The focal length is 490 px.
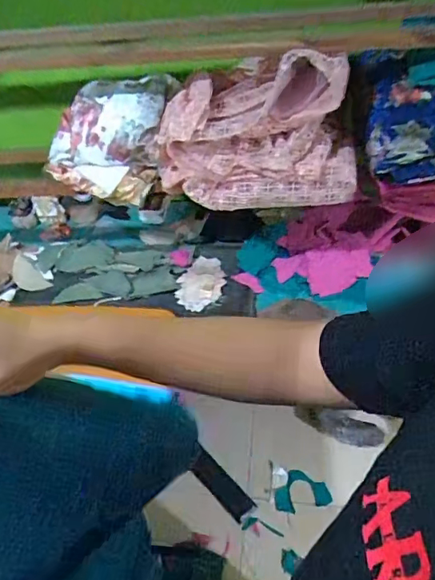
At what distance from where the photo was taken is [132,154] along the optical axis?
33.23 inches

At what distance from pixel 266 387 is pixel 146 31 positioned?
2.080ft

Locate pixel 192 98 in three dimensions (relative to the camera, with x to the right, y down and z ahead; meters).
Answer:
(-0.041, -0.308, 0.794)

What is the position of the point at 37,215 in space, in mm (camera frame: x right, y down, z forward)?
(-457, -189, 1246)

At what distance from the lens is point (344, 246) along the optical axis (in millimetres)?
1055

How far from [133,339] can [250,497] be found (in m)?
1.104

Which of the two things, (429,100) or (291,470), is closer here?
(429,100)

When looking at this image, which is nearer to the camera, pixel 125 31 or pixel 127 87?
pixel 125 31

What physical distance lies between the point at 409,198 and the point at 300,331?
0.446 m

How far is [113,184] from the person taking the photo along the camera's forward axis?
2.911 ft

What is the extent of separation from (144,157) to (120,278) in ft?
0.984

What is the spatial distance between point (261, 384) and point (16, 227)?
103.9 centimetres

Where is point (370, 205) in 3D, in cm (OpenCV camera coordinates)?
(33.2, -18.3, 107.1)

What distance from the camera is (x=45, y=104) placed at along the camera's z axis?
108.8 centimetres

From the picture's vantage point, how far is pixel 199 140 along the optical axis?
2.605 ft

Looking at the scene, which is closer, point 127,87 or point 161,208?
point 127,87

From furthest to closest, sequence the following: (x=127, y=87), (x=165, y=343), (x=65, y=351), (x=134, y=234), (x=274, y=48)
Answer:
(x=134, y=234) → (x=127, y=87) → (x=274, y=48) → (x=165, y=343) → (x=65, y=351)

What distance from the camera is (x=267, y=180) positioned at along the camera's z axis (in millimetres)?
794

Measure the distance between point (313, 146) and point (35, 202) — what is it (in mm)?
741

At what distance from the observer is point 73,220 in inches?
49.10

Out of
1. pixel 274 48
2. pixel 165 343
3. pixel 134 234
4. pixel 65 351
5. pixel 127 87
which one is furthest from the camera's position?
pixel 134 234

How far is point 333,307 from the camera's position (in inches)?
38.68

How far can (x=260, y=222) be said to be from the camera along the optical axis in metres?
1.096
